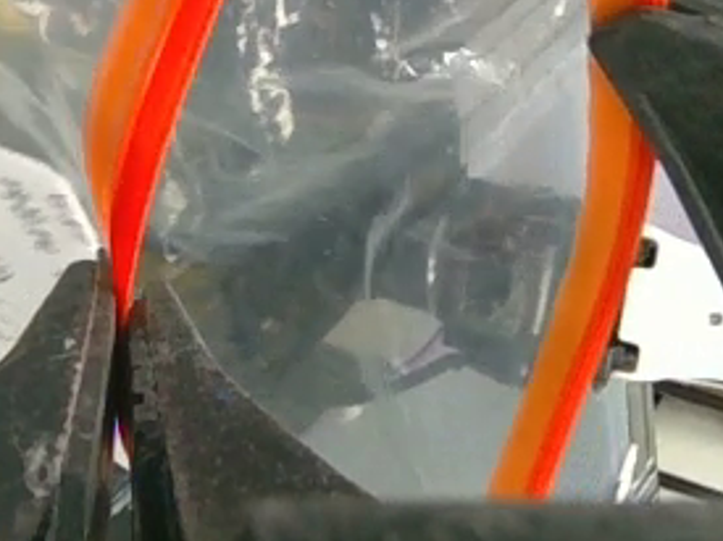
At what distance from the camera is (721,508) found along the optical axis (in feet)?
0.122

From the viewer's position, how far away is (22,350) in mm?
107

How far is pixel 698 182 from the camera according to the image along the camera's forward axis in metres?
0.211

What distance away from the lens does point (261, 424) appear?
9.4cm

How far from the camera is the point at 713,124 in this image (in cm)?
20.4

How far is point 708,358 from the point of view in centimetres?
52.5

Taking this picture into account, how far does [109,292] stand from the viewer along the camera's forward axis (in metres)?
0.130

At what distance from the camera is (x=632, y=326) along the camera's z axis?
0.521 m

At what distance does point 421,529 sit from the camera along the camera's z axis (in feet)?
0.117
